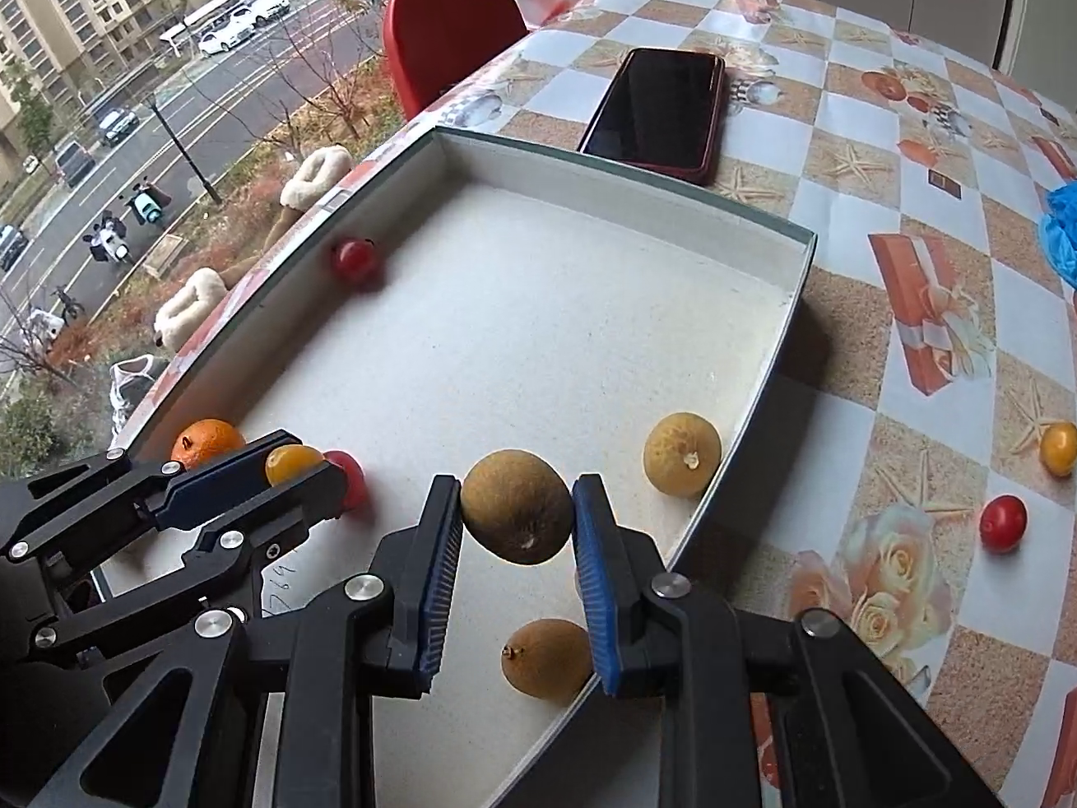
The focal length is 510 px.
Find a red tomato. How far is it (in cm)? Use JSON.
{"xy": [359, 484], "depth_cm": 17.8}
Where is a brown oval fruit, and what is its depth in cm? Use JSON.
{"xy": [515, 499], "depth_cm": 10.7}
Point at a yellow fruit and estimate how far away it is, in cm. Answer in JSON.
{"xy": [286, 462], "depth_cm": 14.9}
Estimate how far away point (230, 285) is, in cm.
78.0
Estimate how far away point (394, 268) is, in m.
0.253
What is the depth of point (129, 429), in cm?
23.5
